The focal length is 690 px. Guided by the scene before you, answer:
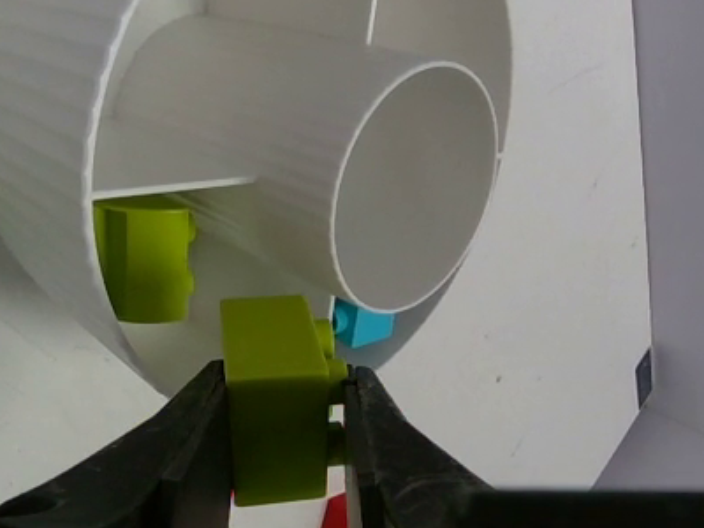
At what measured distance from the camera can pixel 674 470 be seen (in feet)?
2.833

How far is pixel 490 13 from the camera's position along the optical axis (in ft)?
0.702

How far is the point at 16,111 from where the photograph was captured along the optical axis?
0.149 metres

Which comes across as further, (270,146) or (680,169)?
(680,169)

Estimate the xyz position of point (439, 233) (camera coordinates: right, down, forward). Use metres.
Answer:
(0.024, -0.008, 0.193)

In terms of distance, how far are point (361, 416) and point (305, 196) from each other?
58 mm

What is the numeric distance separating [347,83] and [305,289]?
6.7 centimetres

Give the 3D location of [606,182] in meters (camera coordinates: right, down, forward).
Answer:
(0.194, -0.062, 0.542)

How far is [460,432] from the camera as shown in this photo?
508 mm

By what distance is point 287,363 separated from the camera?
0.440ft

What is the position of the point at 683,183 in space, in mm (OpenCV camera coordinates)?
(265, -64, 569)

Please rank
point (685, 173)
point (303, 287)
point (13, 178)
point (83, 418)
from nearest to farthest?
point (13, 178)
point (303, 287)
point (83, 418)
point (685, 173)

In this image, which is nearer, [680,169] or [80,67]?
[80,67]

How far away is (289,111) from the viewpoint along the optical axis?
157mm

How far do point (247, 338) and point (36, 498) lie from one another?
0.225ft

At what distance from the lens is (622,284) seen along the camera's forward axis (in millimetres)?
645

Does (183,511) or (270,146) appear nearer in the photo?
(183,511)

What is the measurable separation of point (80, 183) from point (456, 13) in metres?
0.135

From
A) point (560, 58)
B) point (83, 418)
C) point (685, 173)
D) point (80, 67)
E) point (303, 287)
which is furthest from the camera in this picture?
point (685, 173)

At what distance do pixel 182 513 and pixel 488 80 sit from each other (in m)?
0.181

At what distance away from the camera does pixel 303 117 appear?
6.06 inches

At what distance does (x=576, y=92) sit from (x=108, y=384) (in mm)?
345

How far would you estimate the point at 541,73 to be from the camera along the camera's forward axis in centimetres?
41.8
